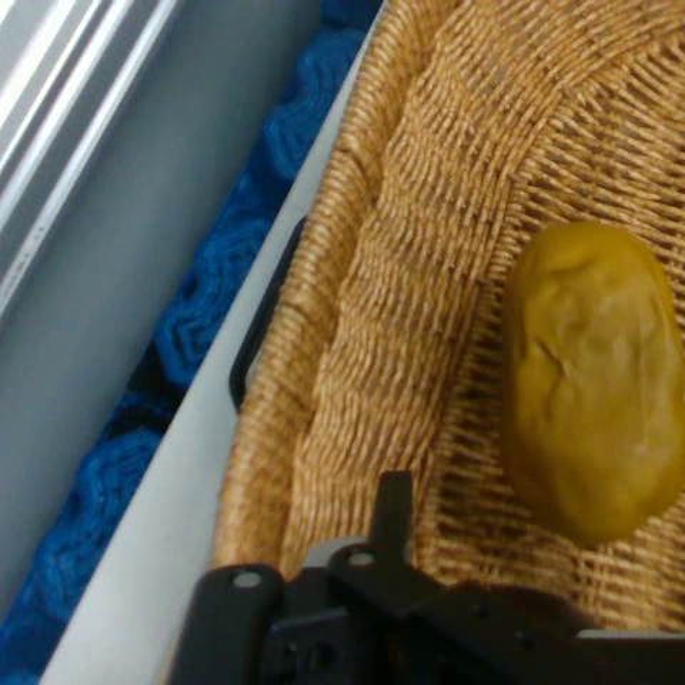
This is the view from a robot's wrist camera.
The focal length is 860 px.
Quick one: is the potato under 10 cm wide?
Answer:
Yep.
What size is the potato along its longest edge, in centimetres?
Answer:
About 9.2 cm.
